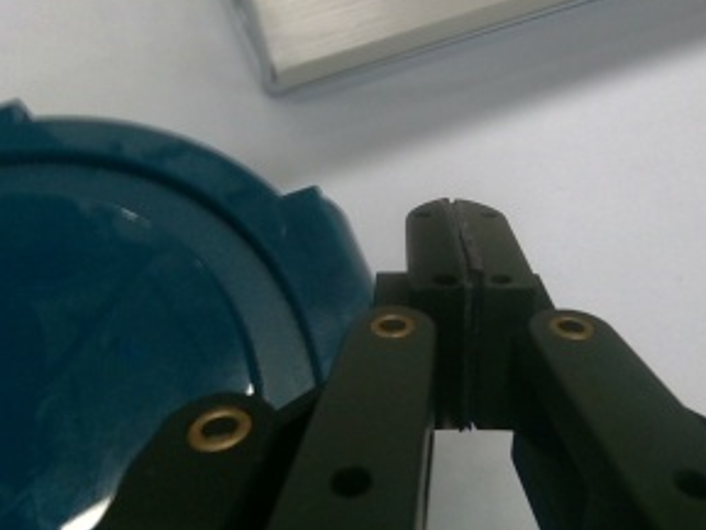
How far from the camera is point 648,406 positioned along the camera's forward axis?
0.191 feet

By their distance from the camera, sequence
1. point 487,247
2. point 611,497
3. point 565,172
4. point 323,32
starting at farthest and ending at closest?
1. point 323,32
2. point 565,172
3. point 487,247
4. point 611,497

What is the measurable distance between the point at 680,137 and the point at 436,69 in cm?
9.9

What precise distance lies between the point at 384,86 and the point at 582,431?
0.581 feet

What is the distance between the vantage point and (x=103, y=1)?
0.244m

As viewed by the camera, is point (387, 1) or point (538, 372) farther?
point (387, 1)

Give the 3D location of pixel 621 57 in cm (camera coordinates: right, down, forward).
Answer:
(11.3, -8.8, 21.0)

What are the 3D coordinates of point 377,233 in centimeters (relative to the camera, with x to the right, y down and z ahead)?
(0.9, -1.1, 17.7)

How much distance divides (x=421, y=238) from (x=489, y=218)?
0.023 metres

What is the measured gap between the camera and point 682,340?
15.0 cm

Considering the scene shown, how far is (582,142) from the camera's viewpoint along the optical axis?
7.47 inches

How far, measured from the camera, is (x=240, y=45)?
227mm

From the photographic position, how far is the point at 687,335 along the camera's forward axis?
151 mm

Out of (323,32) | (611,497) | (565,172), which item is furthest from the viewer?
(323,32)

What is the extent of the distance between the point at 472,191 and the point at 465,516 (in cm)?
10.4

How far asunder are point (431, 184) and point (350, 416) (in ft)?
0.443

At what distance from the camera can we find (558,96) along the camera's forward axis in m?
0.202

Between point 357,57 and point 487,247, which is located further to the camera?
point 357,57

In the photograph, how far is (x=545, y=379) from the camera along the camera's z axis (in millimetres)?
68

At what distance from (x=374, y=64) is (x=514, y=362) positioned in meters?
0.163

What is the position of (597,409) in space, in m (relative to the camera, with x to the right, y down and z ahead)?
(0.028, 0.017, 0.058)

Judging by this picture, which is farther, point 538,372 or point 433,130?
point 433,130

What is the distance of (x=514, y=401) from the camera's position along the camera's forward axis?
0.083 m
